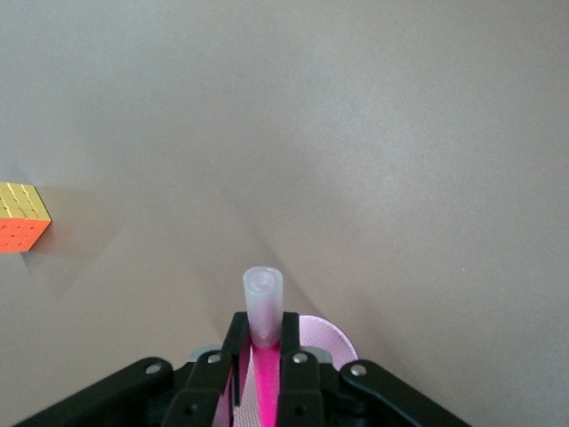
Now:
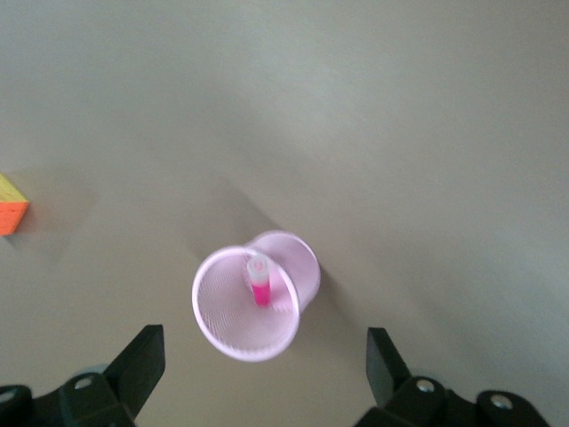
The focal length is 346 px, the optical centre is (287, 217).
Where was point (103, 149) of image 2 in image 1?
[135, 178]
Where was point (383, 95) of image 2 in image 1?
[479, 167]
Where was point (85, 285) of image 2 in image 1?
[85, 324]
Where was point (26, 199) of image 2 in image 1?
[48, 218]
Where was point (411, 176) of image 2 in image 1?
[505, 279]
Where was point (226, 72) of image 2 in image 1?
[283, 113]
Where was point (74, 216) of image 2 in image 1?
[90, 245]
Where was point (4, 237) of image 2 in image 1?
[18, 253]
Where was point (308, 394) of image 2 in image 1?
out of view
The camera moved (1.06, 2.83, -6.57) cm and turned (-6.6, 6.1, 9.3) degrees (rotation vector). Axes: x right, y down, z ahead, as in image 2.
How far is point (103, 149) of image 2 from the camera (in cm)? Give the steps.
Match in image 1: (135, 178)
Lens distortion: small
With the camera's turn undone = (135, 178) rotated by (6.6, -6.1, -9.3) degrees = (78, 164)
Shift in x = 78 - 103 = -25 px
Pixels from centre = 78 - 287 = -209 px
Depth = (focal length × move right - pixels from centre × move ahead) / shift = (346 × 1.06 - (-209) × (-6.57)) / (-25) = (366.76 - 1373.13) / (-25) = -1006.37 / (-25) = 40.3 cm
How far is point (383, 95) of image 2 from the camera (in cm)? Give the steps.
Match in image 1: (479, 167)
Lens distortion: small
With the camera's turn undone = (479, 167) rotated by (6.6, -6.1, -9.3) degrees = (425, 102)
Shift in x = 425 - 383 = 42 px
Pixels from centre = 425 - 287 = 138 px
Depth = (focal length × move right - pixels from centre × move ahead) / shift = (346 × 1.06 - 138 × (-6.57)) / 42 = (366.76 - (-906.66)) / 42 = 1273.42 / 42 = 30.3 cm
